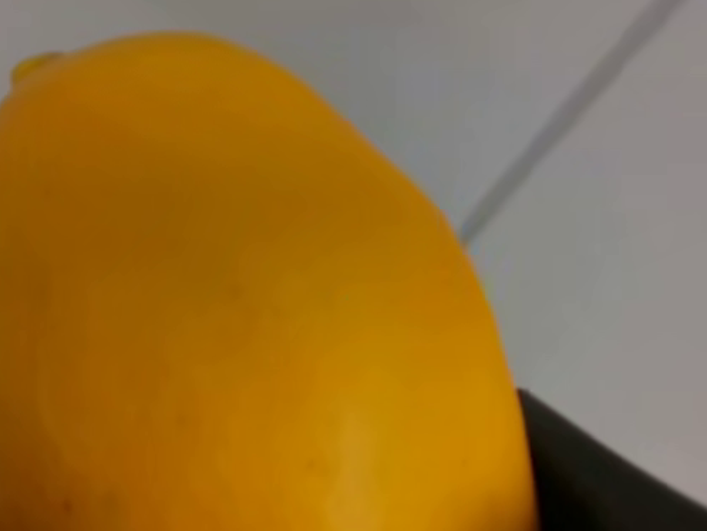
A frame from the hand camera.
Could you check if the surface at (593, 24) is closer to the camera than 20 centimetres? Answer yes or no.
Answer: No.
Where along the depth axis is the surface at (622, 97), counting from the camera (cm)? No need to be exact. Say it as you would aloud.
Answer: Forty-four centimetres.
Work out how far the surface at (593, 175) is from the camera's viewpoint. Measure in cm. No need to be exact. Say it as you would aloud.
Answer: Forty-eight centimetres.
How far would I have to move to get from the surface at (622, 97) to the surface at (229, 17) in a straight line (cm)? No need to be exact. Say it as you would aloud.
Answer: Twenty centimetres.
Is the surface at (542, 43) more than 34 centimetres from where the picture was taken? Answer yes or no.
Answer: Yes.
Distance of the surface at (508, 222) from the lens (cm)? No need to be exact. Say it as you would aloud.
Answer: Fifty-two centimetres.
